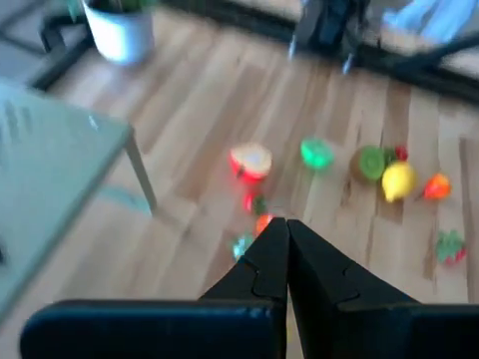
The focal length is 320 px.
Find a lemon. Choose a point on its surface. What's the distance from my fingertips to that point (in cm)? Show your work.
Where the fingertips would meet: pixel (284, 238), depth ≈ 11.0 cm
Lemon: pixel (397, 179), depth ≈ 42.7 cm
Forward = object depth - fingertip depth = 42.7 - 11.0 = 31.7 cm
Right of the fingertips ≈ 18.0 cm
Down from the fingertips ≈ -2.2 cm
Distance = √(forward² + right² + down²) = √(31.7² + 18.0² + (-2.2)²) = 36.5 cm
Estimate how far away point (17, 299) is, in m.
0.196
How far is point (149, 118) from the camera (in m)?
0.470
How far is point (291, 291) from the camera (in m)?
0.092
